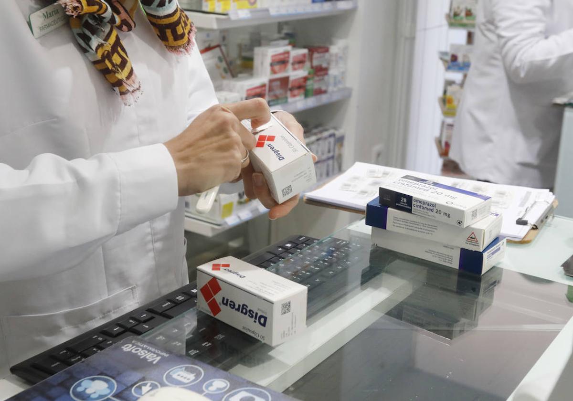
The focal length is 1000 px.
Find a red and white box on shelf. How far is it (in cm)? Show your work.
Location: (252, 300)
Edges: (197, 275), (306, 323)
Size in pixels = √((306 − 197)² + (323 − 275)²) = 119 px
Actual size ≈ 10.5 cm
Depth = focal length × actual size ÷ size in pixels = 1000 × 10.5 ÷ 119 = 88.2 cm
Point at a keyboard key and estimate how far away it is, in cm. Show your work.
Location: (86, 343)
Edges: (68, 349), (103, 337)
Size in pixels = √((103 − 68)² + (349 − 337)²) = 37 px
Actual size ≈ 3.2 cm
Depth = focal length × actual size ÷ size in pixels = 1000 × 3.2 ÷ 37 = 86.5 cm
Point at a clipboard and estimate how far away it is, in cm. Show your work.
Location: (524, 240)
Edges: (304, 201), (545, 223)
Size in pixels = √((545 − 304)² + (223 − 201)²) = 242 px
Actual size ≈ 28.6 cm
Depth = focal length × actual size ÷ size in pixels = 1000 × 28.6 ÷ 242 = 118.2 cm
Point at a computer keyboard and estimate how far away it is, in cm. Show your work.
Location: (205, 330)
Edges: (19, 375), (366, 255)
Size in pixels = √((366 − 19)² + (375 − 255)²) = 367 px
Actual size ≈ 33.6 cm
Depth = focal length × actual size ÷ size in pixels = 1000 × 33.6 ÷ 367 = 91.6 cm
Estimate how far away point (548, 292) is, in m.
0.99
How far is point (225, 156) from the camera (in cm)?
96.4
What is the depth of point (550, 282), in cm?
101.7
